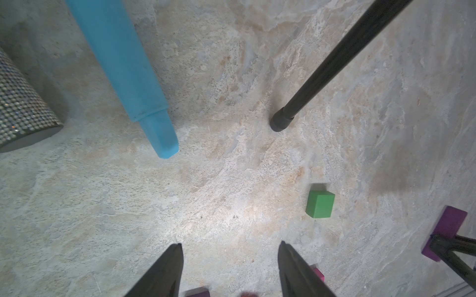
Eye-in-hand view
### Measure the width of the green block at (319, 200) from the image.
0.031 meters

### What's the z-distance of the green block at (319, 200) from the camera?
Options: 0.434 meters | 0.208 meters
0.208 meters

